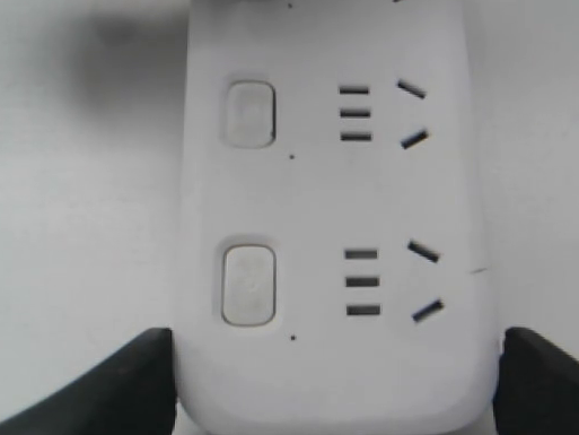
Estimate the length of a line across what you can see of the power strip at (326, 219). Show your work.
Actual span ≈ 7.0 cm
Edges: (182, 219), (481, 219)
Span in pixels = 481 - 182 = 299 px
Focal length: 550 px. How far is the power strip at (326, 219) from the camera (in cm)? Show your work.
Depth = focal length · actual span / span in pixels = 550 · 7.0 / 299 = 12.9 cm
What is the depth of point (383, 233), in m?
0.129
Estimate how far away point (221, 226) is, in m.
0.127
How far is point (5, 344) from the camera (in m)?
0.143
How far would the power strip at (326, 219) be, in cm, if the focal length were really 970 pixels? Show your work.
Depth = focal length · actual span / span in pixels = 970 · 7.0 / 299 = 22.7 cm
